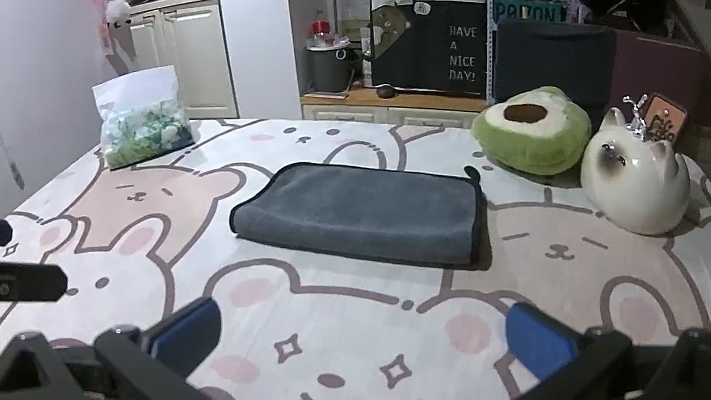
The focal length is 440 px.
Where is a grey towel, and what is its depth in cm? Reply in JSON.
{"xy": [416, 218], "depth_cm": 53.3}
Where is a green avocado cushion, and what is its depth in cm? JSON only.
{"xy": [535, 132], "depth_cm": 57.5}
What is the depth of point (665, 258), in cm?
44.5
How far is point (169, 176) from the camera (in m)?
0.705
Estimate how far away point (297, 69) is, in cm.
237.3
